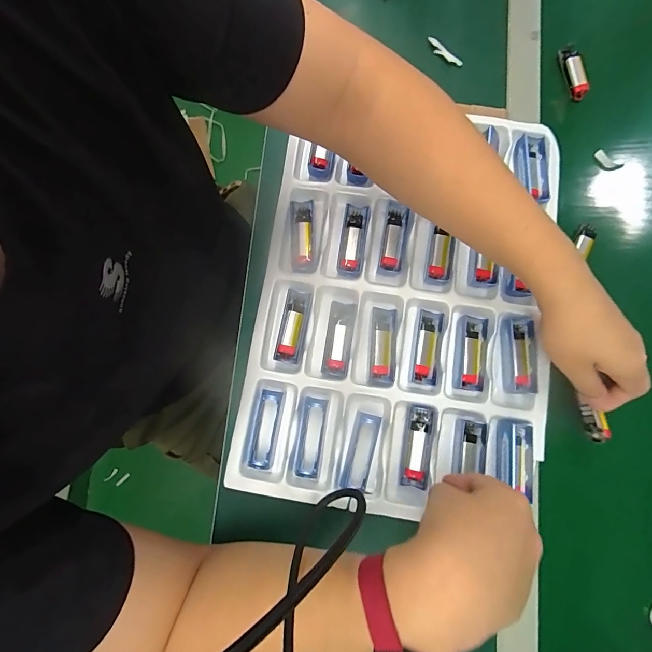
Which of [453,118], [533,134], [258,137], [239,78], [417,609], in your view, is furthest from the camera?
[258,137]

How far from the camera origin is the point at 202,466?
0.586 m

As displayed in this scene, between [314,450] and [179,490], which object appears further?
[179,490]

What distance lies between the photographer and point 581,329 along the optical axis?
0.309m

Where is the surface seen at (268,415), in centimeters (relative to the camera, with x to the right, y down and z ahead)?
(-6.1, 9.7, 39.4)

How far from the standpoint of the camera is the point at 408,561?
0.770 ft

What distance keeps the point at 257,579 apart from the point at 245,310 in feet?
0.916

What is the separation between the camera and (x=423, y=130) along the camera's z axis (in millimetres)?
285

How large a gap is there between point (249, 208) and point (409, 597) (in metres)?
0.556

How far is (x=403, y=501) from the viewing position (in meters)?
0.366

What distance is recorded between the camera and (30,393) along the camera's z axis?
23.4cm

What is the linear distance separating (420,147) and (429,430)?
26.4 cm

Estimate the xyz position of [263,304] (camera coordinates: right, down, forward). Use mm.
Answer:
(-70, -24, 409)

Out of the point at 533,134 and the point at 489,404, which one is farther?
the point at 533,134

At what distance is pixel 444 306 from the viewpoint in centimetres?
40.1

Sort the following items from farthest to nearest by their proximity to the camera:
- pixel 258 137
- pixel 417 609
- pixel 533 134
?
pixel 258 137 > pixel 533 134 > pixel 417 609

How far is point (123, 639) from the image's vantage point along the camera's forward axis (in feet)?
0.923

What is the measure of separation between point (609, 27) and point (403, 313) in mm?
1421

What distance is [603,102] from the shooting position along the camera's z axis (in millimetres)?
1231

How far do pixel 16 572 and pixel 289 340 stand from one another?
0.872ft

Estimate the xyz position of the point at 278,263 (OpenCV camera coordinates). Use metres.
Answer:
(-0.054, -0.071, 0.412)

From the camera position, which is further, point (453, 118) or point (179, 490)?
point (179, 490)

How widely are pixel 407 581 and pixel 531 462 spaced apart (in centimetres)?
21.8
